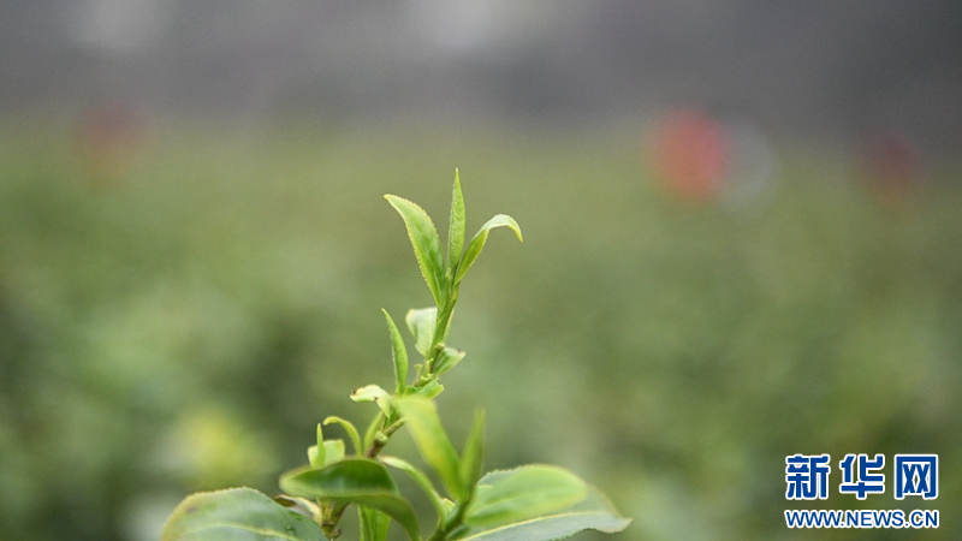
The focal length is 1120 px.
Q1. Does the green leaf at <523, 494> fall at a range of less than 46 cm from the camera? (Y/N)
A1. Y

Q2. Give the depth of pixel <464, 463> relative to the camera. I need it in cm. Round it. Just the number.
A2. 25

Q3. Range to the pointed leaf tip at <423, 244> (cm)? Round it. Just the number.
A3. 29

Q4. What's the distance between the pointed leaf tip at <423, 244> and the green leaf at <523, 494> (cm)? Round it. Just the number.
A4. 7

